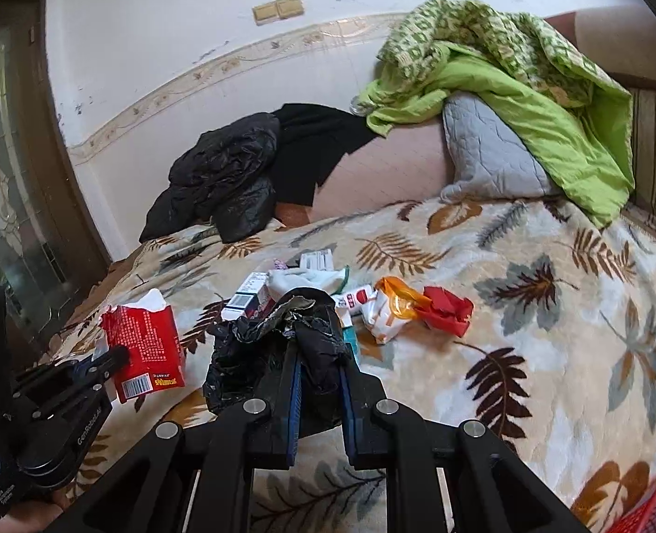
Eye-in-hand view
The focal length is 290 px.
### Quick sanity check: pixel 177,396 more than 20 inches out from the camera? Format: JSON
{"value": false}

### Answer this for the image: pixel 179,77 closer to the camera than pixel 461,340? Format: JSON
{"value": false}

### depth check: pixel 294,66 vs pixel 492,400, which is farther
Format: JSON
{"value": "pixel 294,66"}

### Pixel 109,86 is how far from the camera, in inches? Format: JSON
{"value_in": 29.2}

